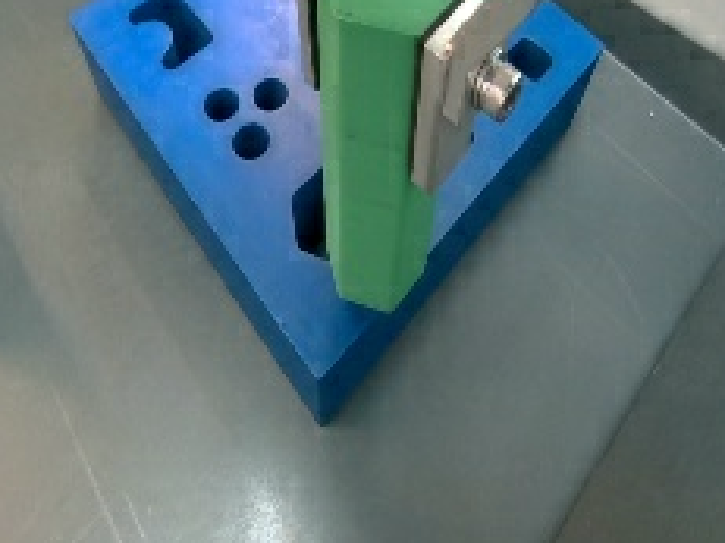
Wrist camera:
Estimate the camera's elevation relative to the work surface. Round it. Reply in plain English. The camera is at 10 in.
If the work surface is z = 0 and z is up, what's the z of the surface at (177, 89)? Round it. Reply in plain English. Its height is 2 in.
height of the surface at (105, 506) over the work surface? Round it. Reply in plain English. It's 0 in up.
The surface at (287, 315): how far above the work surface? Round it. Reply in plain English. Its height is 2 in.
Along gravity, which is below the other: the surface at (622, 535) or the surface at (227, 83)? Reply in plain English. It's the surface at (622, 535).
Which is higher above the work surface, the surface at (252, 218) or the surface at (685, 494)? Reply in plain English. The surface at (252, 218) is higher.
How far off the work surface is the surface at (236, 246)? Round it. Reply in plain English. It's 2 in up.
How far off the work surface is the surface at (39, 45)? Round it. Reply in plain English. It's 0 in up.
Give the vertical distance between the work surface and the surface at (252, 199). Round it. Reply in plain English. Its height is 2 in.
